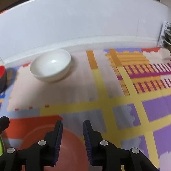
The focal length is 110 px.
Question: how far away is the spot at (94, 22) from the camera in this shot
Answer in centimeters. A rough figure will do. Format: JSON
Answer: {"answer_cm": 31}

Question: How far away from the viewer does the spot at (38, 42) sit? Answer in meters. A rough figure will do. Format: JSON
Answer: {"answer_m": 0.33}

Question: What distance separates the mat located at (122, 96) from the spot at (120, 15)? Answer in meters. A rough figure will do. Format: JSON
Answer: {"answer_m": 0.28}

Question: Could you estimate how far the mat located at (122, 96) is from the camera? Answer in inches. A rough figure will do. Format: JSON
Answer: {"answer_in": 10}

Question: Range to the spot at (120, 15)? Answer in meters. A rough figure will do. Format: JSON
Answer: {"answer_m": 0.30}

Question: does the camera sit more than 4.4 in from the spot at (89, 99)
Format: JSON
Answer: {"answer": true}

